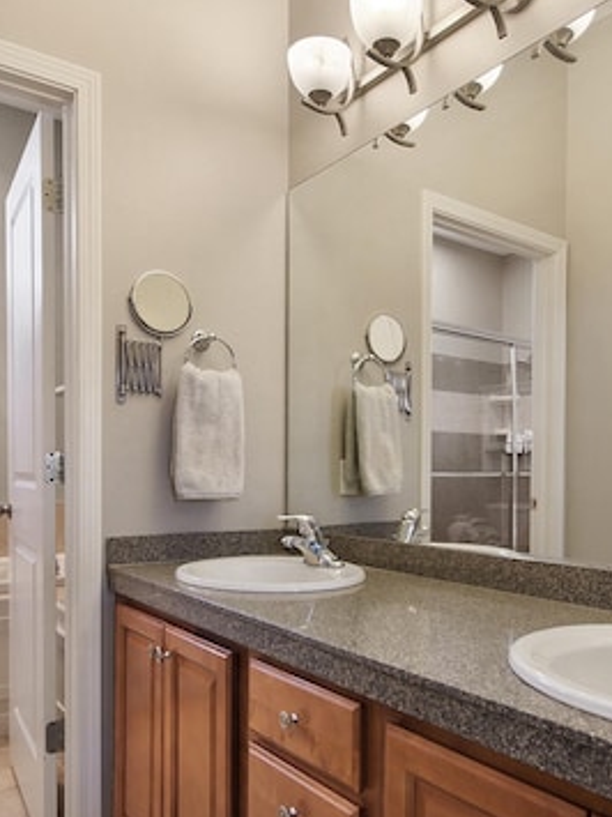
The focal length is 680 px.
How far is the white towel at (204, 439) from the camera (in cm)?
187.3
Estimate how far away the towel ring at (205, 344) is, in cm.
193.0
